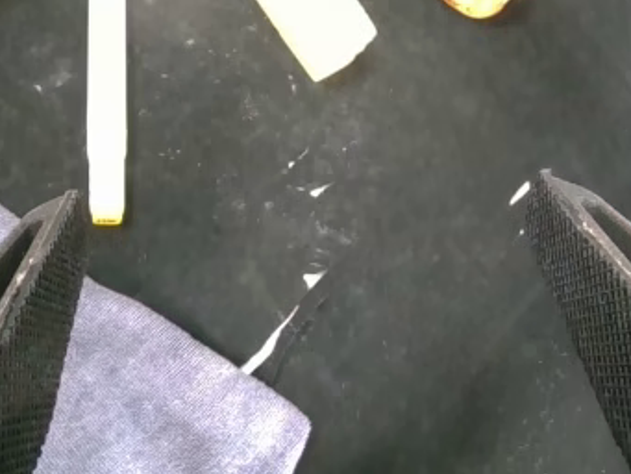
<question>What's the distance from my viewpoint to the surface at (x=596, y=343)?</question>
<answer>It's about 102 mm away.</answer>
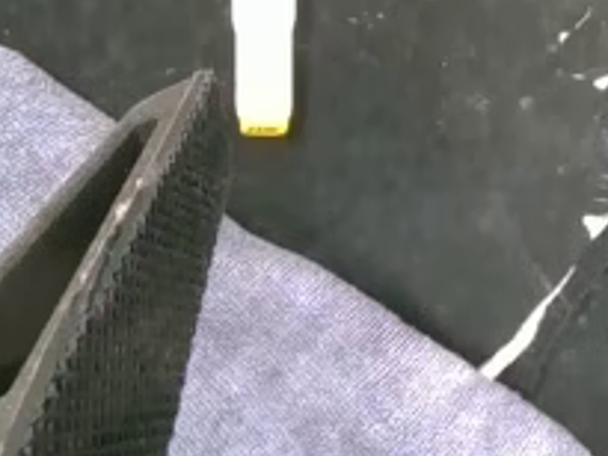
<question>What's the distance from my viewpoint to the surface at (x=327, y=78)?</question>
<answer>It's about 265 mm away.</answer>
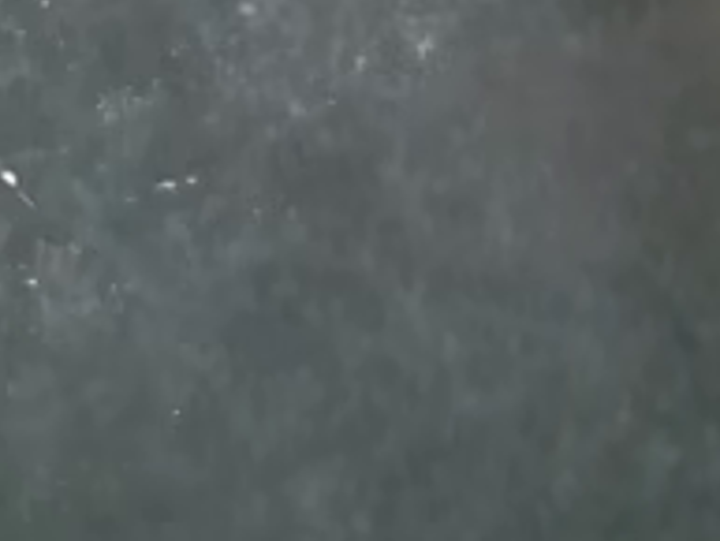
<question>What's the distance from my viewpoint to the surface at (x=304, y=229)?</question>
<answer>It's about 297 mm away.</answer>
